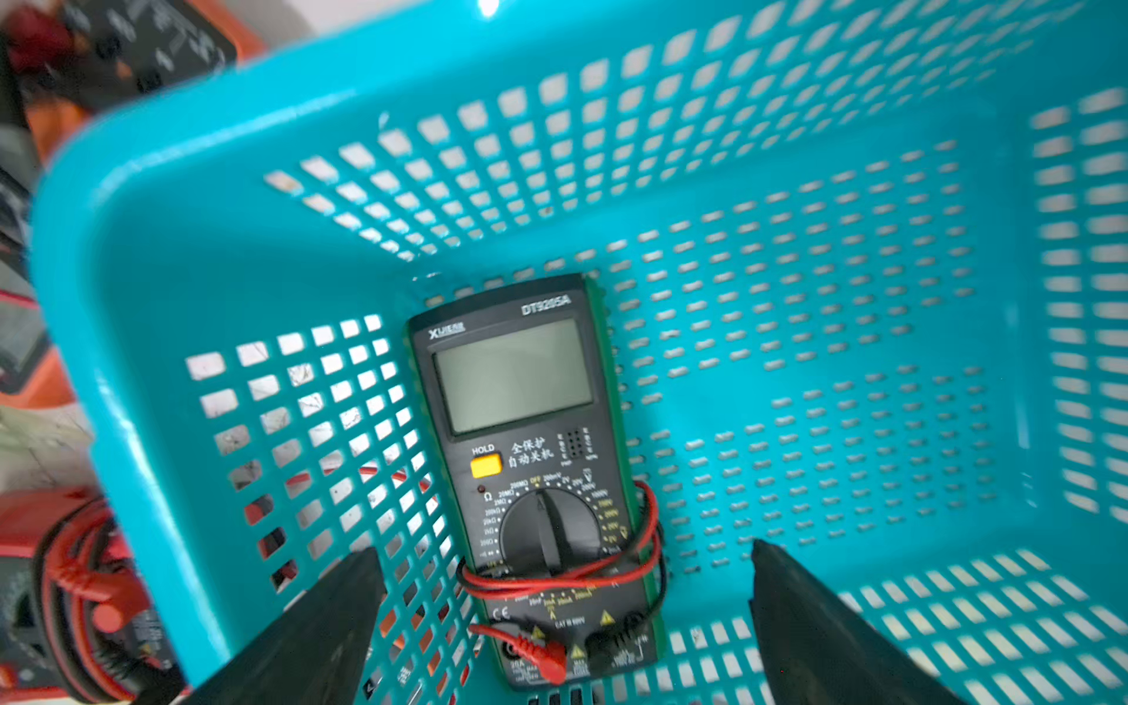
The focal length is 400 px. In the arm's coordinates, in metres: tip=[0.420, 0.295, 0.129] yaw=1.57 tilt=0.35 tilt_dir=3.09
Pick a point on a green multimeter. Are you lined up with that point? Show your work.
Green multimeter: pixel (514, 365)
Going straight down, the gripper lands at: (558, 454)
Offset right in the image: about -0.019 m
Offset up in the image: about 0.034 m
Image right, in the arm's axes = (cos(yaw), sin(yaw)) = (cos(1.57), sin(1.57)) = (0.001, 1.000)
Image up, in the arm's axes = (-sin(yaw), cos(yaw)) = (-1.000, 0.001)
Move = offset right * image right + offset up * image up = -0.019 * (0.001, 1.000) + 0.034 * (-1.000, 0.001) = (-0.034, -0.019) m
Goal = tip + move = (0.420, 0.295) + (-0.034, -0.019) = (0.386, 0.276) m
Length of the move = sqrt((-0.034)^2 + (-0.019)^2) = 0.039 m
Lined up (within 0.02 m)? 0.039 >= 0.02, so no
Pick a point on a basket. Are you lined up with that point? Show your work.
Basket: pixel (832, 187)
Going straight down, the gripper lands at: (558, 454)
Offset right in the image: about 0.121 m
Offset up in the image: about 0.107 m
Image right, in the arm's axes = (cos(yaw), sin(yaw)) = (cos(1.57), sin(1.57)) = (0.001, 1.000)
Image up, in the arm's axes = (-sin(yaw), cos(yaw)) = (-1.000, 0.001)
Move = offset right * image right + offset up * image up = 0.121 * (0.001, 1.000) + 0.107 * (-1.000, 0.001) = (-0.107, 0.121) m
Goal = tip + move = (0.420, 0.295) + (-0.107, 0.121) = (0.313, 0.416) m
Length of the move = sqrt((-0.107)^2 + 0.121^2) = 0.162 m
Lined up (within 0.02 m)? 0.162 >= 0.02, so no
